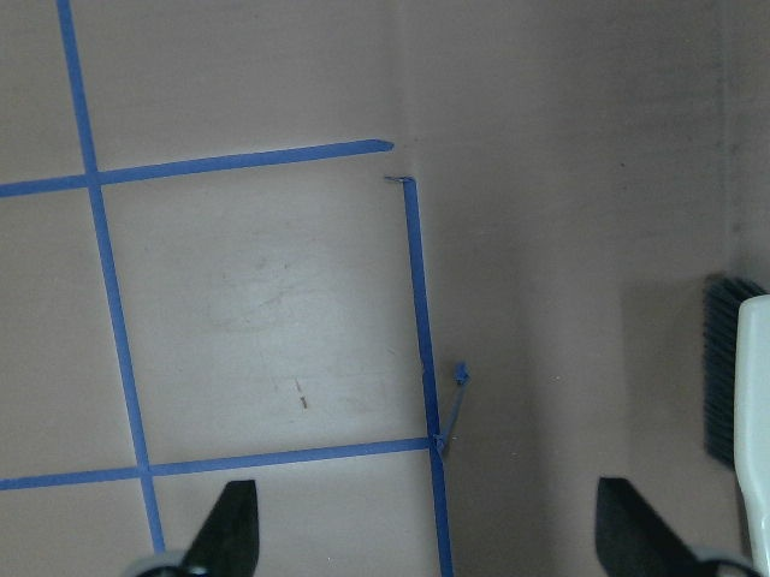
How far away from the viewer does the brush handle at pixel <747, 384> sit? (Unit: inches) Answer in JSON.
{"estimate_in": 15.4}
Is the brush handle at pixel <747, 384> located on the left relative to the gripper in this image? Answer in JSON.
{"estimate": false}
